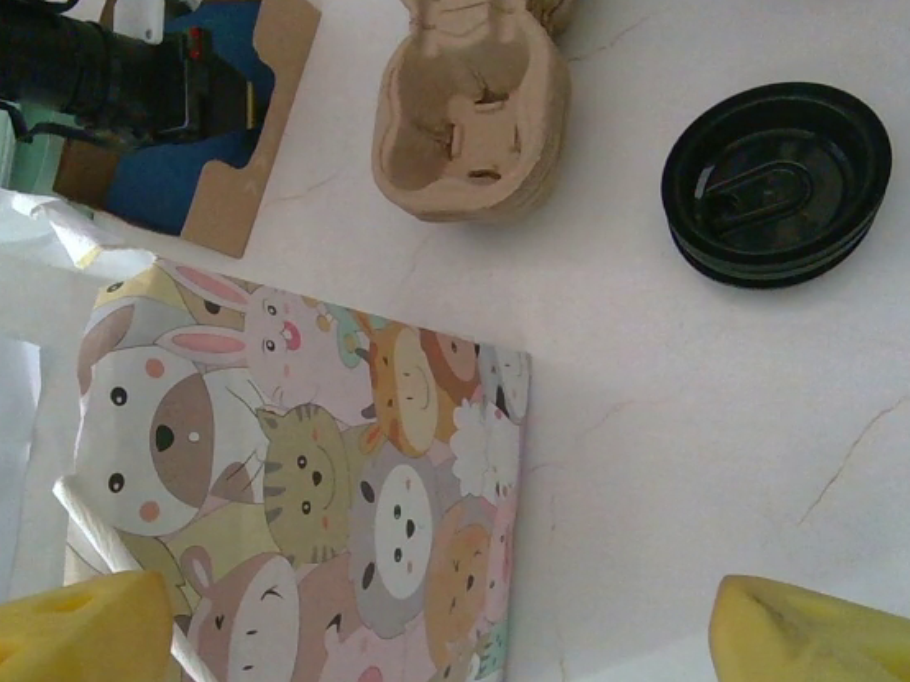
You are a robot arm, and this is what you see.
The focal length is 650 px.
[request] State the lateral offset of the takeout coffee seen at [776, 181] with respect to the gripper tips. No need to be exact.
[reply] 15 centimetres right
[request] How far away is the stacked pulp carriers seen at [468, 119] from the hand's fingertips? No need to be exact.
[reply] about 34 centimetres
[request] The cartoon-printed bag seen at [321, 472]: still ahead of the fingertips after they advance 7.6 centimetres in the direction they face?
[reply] yes
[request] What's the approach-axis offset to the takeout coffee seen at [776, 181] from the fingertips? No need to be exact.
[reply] about 24 centimetres
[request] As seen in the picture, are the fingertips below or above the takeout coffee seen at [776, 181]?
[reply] below
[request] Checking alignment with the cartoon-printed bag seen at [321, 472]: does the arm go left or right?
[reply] left
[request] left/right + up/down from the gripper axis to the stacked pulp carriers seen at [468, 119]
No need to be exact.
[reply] 2 centimetres right, 4 centimetres up
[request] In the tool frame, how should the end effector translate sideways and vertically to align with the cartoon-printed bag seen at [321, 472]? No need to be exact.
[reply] 4 centimetres left, 5 centimetres down
